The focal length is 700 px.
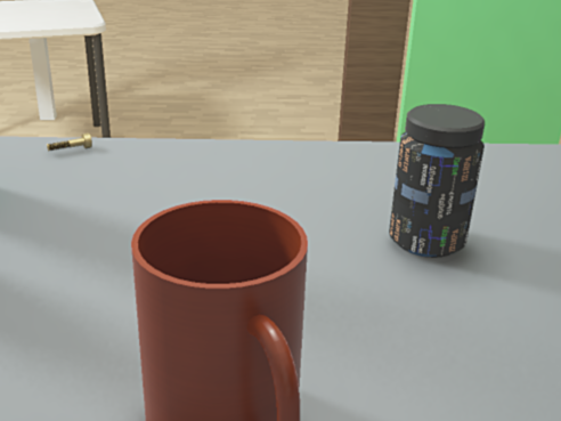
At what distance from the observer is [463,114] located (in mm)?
513

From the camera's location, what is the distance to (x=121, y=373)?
40.7 centimetres

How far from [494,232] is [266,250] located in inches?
10.92

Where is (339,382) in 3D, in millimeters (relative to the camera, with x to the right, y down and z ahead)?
(34, 101, 408)

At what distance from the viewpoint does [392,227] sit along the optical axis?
1.788ft

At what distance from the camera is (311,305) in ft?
1.562

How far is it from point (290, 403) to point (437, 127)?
0.876 feet

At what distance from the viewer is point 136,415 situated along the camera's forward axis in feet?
1.238

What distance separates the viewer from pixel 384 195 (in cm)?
63.1

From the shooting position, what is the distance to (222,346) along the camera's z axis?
1.002ft

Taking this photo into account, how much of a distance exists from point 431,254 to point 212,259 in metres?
0.215

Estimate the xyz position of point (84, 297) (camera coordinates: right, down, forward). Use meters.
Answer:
(-0.135, 0.060, 0.475)

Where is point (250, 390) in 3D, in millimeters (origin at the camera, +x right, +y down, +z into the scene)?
(-14, 83, 321)

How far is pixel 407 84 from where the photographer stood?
1.767m

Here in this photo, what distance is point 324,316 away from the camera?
0.465 meters
